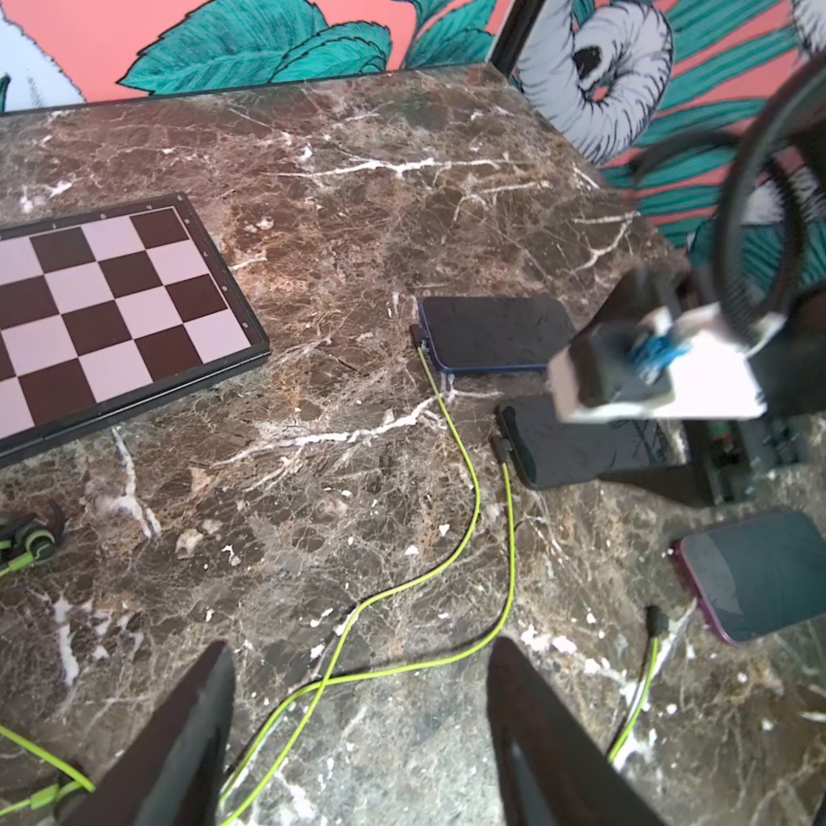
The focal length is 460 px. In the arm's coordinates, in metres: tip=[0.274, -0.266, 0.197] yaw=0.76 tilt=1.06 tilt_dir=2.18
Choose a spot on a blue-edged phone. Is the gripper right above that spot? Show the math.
Blue-edged phone: at (482, 334)
Spot straight below the gripper: (270, 695)
Offset right in the picture ~ 0.153 m
Offset up in the picture ~ 0.248 m
Picture right, in the arm's axes = (cos(yaw), sin(yaw)) = (cos(0.76), sin(0.76)) = (0.725, 0.689)
Picture up, in the arm's axes = (-sin(yaw), cos(yaw)) = (-0.689, 0.725)
Move = offset right * picture right + offset up * picture up = 0.153 * (0.725, 0.689) + 0.248 * (-0.689, 0.725) = (-0.060, 0.285) m
New position = tip + move = (0.274, -0.266) + (-0.060, 0.285) = (0.214, 0.019) m
Distance to move = sqrt((-0.060)**2 + 0.285**2) = 0.291 m
Lined up (within 0.02 m)? 0.291 >= 0.02, so no
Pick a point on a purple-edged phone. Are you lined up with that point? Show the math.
Purple-edged phone: at (766, 575)
Spot straight below the gripper: (270, 695)
Offset right in the picture ~ 0.365 m
Offset up in the picture ~ 0.073 m
Picture right, in the arm's axes = (cos(yaw), sin(yaw)) = (cos(0.76), sin(0.76)) = (0.725, 0.689)
Picture up, in the arm's axes = (-sin(yaw), cos(yaw)) = (-0.689, 0.725)
Move = offset right * picture right + offset up * picture up = 0.365 * (0.725, 0.689) + 0.073 * (-0.689, 0.725) = (0.214, 0.304) m
New position = tip + move = (0.274, -0.266) + (0.214, 0.304) = (0.488, 0.038) m
Distance to move = sqrt(0.214**2 + 0.304**2) = 0.372 m
Lined up (within 0.02 m)? 0.372 >= 0.02, so no
